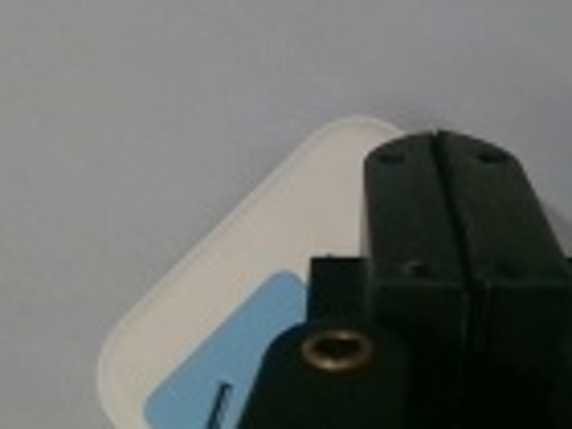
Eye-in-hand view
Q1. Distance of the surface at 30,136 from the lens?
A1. ~217 mm

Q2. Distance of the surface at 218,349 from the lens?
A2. ~153 mm

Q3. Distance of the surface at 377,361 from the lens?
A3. ~71 mm

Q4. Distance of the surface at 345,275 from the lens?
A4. ~89 mm

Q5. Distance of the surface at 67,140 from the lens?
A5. ~213 mm

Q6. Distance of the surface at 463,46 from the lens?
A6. ~190 mm

